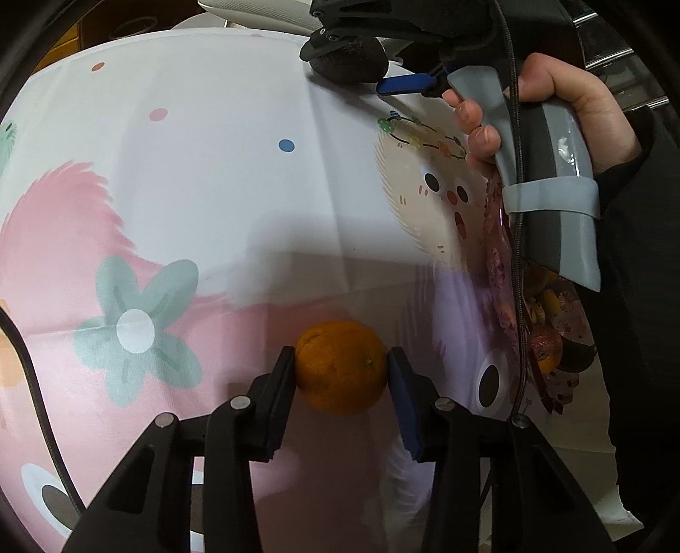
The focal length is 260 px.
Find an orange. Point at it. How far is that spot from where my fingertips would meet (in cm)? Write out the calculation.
Where the fingertips would meet: at (338, 357), depth ≈ 13.1 cm
Orange: at (341, 360), depth ≈ 10.1 cm
Forward = object depth - fingertip depth = 10.1 - 13.1 = -3.0 cm
Right of the fingertips ≈ 0.1 cm
Down from the fingertips ≈ -0.7 cm
Total distance = sqrt(forward^2 + right^2 + down^2) = sqrt((-3.0)^2 + 0.1^2 + (-0.7)^2) = 3.1 cm
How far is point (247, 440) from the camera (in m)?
0.062
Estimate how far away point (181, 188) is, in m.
0.113
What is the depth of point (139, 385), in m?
0.091
